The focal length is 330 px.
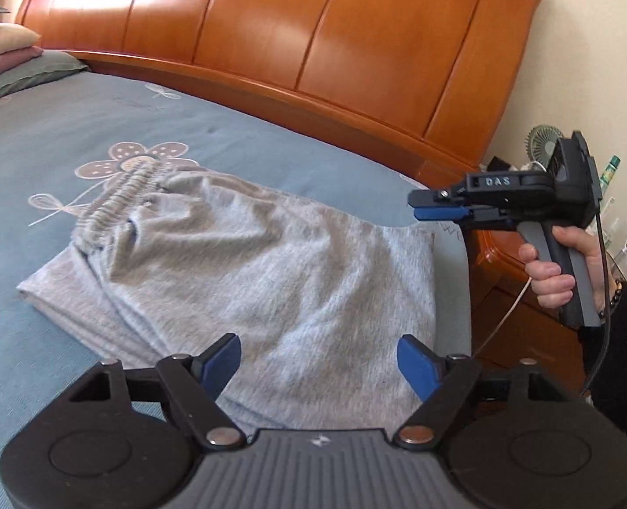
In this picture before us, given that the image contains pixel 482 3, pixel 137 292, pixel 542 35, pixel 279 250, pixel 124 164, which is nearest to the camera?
pixel 137 292

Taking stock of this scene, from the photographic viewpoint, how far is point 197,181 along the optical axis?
0.890 ft

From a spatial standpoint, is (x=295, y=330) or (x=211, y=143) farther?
(x=211, y=143)

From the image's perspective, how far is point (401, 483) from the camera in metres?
0.045

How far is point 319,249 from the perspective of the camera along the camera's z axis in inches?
10.19

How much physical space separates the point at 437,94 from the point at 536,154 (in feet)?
0.847

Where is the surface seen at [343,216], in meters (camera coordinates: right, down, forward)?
(0.030, -0.038, 0.325)

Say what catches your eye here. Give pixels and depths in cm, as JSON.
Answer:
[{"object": "blue bedspread", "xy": [104, 133], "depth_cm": 39.4}]

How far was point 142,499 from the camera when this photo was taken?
37 mm

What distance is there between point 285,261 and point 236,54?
0.528 metres

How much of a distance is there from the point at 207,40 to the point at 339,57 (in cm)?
28.9

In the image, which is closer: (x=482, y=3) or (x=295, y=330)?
(x=295, y=330)

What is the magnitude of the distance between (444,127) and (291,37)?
326mm

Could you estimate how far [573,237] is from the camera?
0.197 meters

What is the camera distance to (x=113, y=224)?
8.35 inches

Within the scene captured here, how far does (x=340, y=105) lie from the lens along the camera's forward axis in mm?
547

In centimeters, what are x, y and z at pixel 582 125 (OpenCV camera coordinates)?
(62.8, -30.9, 52.8)

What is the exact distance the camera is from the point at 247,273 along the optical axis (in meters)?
0.230
